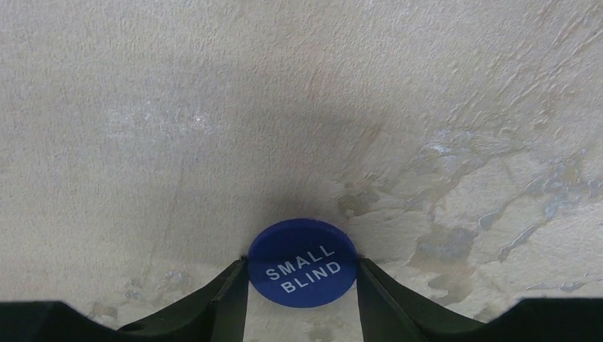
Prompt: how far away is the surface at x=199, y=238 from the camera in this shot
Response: The surface at x=199, y=238 sits about 14.5 cm away.

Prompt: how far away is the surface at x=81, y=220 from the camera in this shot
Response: The surface at x=81, y=220 sits about 14.1 cm away.

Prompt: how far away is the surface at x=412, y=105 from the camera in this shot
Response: The surface at x=412, y=105 sits about 11.9 cm away.

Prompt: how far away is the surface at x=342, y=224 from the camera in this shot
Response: The surface at x=342, y=224 sits about 14.1 cm away.

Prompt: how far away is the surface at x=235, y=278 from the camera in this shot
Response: The surface at x=235, y=278 sits about 11.3 cm away.

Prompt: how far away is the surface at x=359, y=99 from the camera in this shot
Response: The surface at x=359, y=99 sits about 11.8 cm away.

